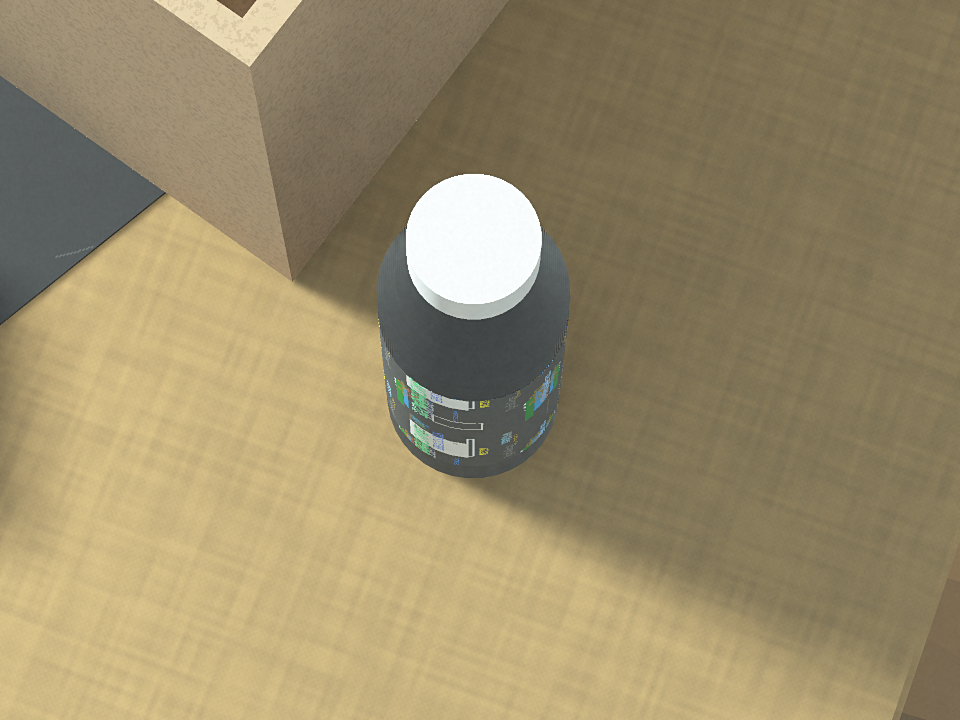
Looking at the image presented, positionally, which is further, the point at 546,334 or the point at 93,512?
the point at 93,512

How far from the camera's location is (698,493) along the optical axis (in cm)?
83.6

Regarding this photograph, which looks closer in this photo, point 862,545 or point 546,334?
point 546,334

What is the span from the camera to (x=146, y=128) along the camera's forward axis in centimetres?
80.2

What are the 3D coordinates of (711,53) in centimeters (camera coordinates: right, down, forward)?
(6.3, -8.3, 86.6)

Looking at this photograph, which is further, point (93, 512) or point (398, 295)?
point (93, 512)

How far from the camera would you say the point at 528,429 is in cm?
80.2

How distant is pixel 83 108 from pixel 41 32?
0.048 meters

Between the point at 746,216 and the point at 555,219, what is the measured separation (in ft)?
0.168

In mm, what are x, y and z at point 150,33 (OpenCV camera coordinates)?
(-74, -73, 715)

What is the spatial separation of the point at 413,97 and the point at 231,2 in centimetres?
6.3

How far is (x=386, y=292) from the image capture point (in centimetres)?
73.7

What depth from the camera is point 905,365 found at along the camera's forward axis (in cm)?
84.5

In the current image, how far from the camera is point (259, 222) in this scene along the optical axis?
81.1 cm

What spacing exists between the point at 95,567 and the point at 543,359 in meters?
0.155

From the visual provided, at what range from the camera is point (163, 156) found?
2.681 ft

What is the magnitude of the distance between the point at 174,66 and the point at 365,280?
0.137 m

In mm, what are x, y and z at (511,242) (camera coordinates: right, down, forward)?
(7, -26, 702)

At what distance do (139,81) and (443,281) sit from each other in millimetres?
109

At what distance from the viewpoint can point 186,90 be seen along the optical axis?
73.9 cm

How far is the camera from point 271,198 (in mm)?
779
